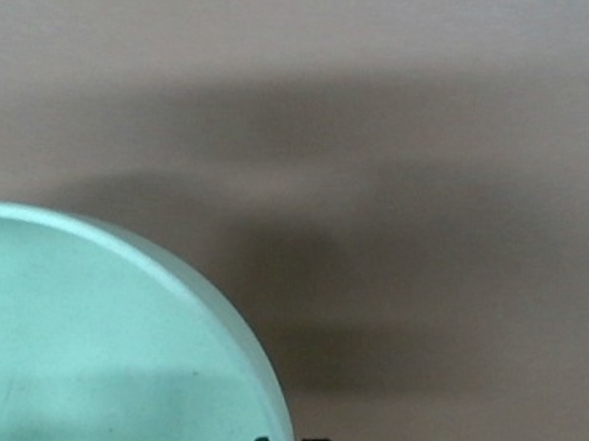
### Compare the depth of the spot at pixel (523, 147) and the spot at pixel (18, 252). Which is farther?
I think the spot at pixel (523, 147).

### How far does the camera sit from the spot at pixel (409, 27)?
20.9 cm.

### Say whether the spot at pixel (198, 422) sits closer to the lens than the spot at pixel (353, 338) does.
yes

### How far is the spot at pixel (568, 273) from where the picture was taken?
Roughly 22.0 cm from the viewpoint.

